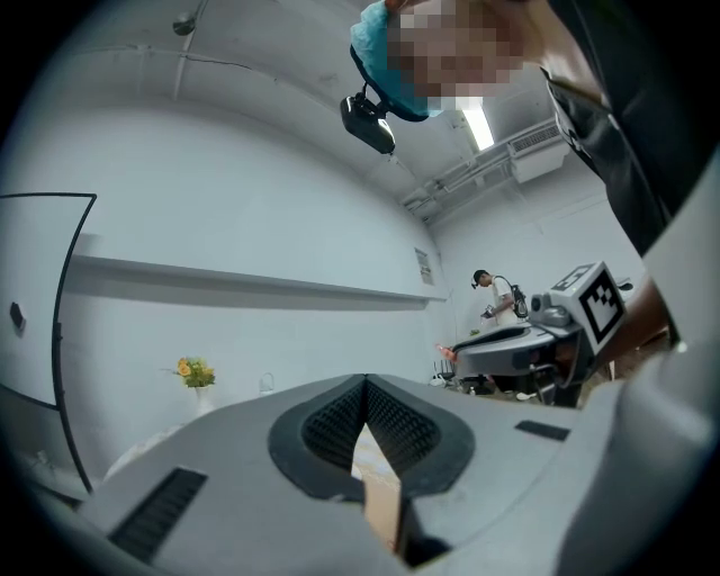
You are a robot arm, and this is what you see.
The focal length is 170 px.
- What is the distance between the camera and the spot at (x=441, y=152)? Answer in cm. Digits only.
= 185.3
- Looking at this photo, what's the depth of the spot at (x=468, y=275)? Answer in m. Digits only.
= 2.547
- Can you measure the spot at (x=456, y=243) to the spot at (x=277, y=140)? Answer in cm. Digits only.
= 297.2
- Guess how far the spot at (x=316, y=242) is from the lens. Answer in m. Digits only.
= 1.201
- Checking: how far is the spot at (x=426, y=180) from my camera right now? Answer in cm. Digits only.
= 228.3
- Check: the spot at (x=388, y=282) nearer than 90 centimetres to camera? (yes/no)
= No.
